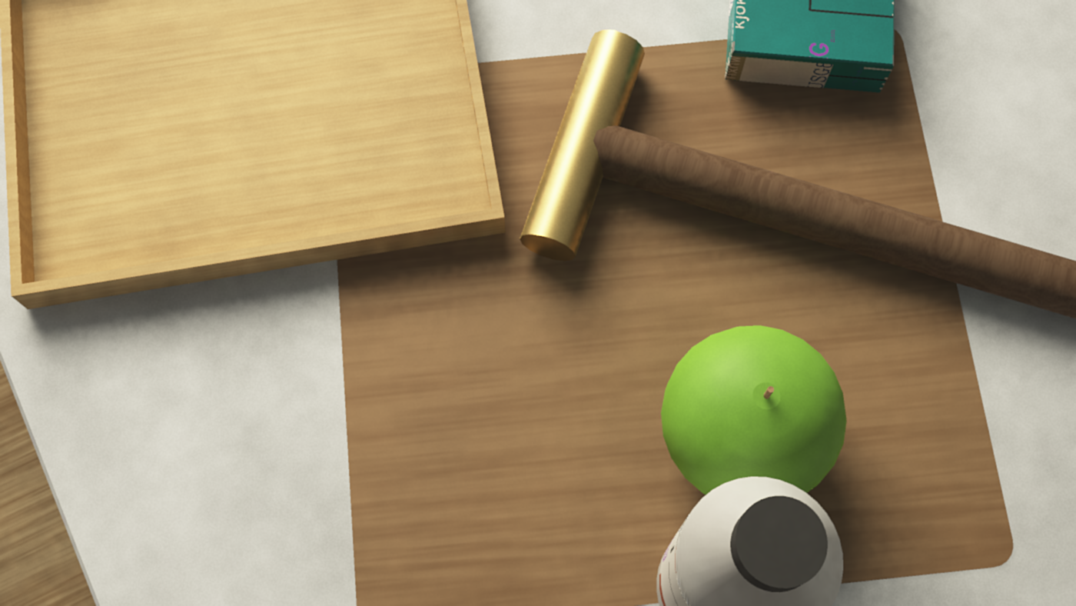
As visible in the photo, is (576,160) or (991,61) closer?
(576,160)

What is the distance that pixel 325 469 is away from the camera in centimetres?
56.7

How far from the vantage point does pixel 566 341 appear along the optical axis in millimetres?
585

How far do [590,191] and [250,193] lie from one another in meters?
0.162

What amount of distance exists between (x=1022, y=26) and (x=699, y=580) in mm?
353

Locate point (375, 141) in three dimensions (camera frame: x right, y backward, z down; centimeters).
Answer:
(-7.8, -61.4, -7.8)

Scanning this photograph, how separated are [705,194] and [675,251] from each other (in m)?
0.031

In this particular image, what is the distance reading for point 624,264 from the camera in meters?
0.596

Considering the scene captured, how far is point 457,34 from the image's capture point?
632mm

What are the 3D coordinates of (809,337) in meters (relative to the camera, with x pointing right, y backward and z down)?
(0.124, -0.584, 0.016)

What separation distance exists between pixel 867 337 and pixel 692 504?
0.370 ft

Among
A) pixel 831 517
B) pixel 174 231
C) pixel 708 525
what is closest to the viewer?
pixel 708 525

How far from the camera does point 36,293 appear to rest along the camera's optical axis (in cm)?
57.5

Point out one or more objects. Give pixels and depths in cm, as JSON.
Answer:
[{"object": "bottle", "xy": [752, 550], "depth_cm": 41.5}]

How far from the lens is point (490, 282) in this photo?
0.594m

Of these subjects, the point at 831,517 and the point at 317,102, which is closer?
the point at 831,517

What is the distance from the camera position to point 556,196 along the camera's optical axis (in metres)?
0.579

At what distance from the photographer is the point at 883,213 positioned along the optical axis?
57.7 cm
